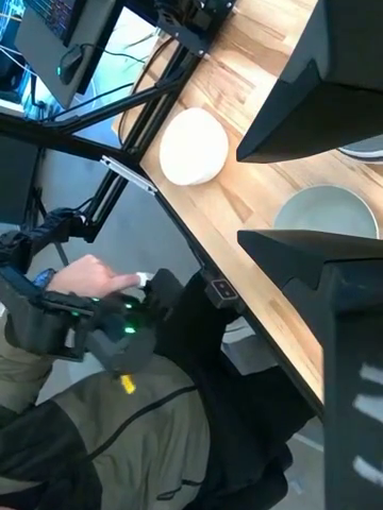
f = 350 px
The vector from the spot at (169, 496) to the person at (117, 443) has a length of 16.2 centimetres.
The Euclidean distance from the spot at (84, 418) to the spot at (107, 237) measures 172.0 centimetres.
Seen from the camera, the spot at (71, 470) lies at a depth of 66.7 centimetres.
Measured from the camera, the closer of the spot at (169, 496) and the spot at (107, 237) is the spot at (169, 496).
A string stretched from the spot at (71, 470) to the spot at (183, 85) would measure 82.4 centimetres.
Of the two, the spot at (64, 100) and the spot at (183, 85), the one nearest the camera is the spot at (183, 85).
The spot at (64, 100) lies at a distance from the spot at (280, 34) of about 69.3 centimetres.
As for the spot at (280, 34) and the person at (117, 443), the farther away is the person at (117, 443).
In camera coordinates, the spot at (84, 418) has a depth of 74.8 centimetres.
